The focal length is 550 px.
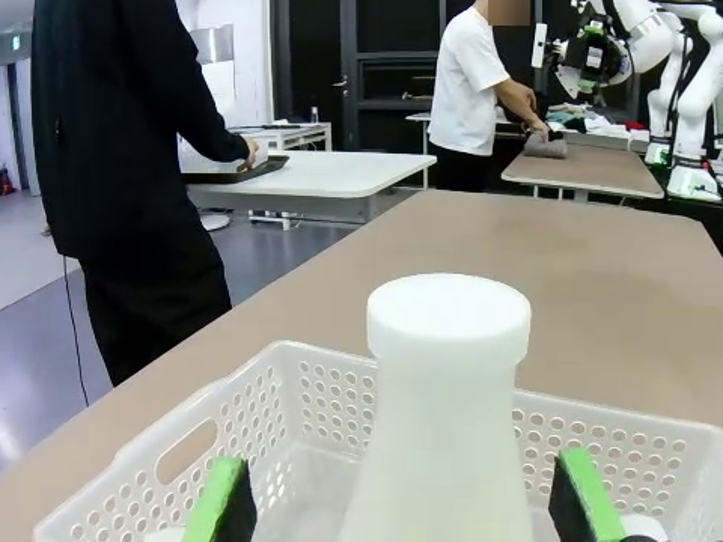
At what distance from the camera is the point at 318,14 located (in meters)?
5.043

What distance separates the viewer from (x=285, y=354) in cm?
35.4

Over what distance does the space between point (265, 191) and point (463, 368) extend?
1201 mm

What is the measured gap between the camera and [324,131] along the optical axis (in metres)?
4.437

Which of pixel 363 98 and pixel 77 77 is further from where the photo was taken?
pixel 363 98

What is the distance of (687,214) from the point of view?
1.785m

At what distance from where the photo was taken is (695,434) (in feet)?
0.802

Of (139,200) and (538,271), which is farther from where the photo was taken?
(139,200)

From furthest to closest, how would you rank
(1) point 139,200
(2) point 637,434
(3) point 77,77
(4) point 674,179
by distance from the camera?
1. (4) point 674,179
2. (1) point 139,200
3. (3) point 77,77
4. (2) point 637,434

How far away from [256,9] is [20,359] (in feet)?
13.996

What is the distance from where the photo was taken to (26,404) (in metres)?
2.045

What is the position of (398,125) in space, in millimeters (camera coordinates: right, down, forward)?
(341, -1404, 5123)

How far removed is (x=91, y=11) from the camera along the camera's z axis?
89.6 cm

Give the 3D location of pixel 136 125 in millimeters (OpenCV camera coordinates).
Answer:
(-463, -303, 1032)

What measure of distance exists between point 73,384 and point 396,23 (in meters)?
4.161

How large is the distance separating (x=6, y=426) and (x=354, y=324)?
6.818ft

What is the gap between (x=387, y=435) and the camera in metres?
0.167

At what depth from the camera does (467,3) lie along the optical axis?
4.439 meters

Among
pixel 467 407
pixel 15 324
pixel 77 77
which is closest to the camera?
pixel 467 407

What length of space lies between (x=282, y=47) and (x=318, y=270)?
5208 mm

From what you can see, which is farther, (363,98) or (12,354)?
(363,98)

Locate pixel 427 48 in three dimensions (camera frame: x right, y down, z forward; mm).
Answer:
(578, -2076, 4769)

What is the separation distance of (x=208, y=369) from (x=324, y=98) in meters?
5.186
